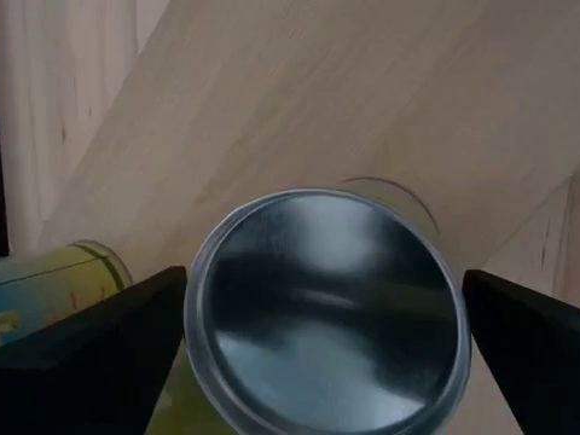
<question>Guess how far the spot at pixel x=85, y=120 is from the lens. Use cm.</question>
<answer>27.4 cm</answer>
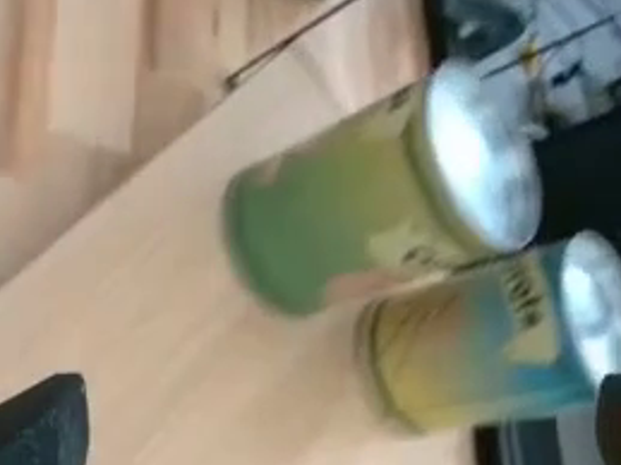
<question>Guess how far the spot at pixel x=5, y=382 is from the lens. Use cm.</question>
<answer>21.9 cm</answer>
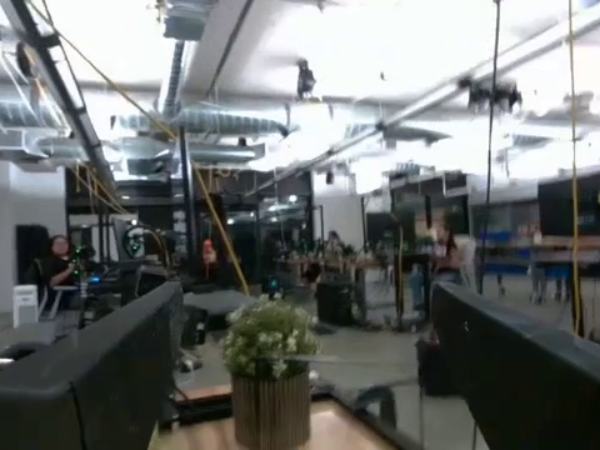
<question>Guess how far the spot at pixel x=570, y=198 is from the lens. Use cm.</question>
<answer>264.6 cm</answer>
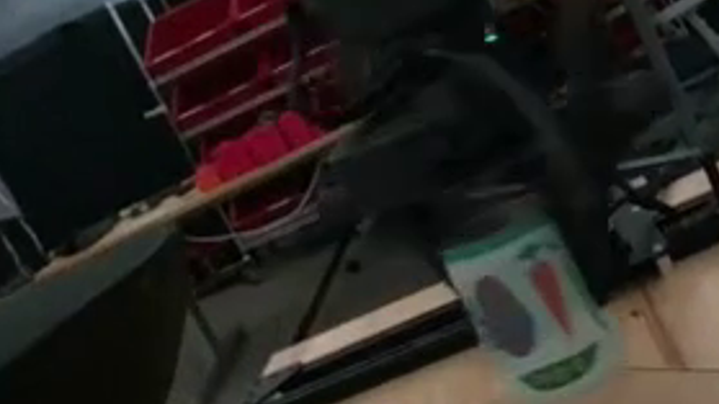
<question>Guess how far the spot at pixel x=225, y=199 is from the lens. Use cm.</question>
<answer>342.9 cm</answer>
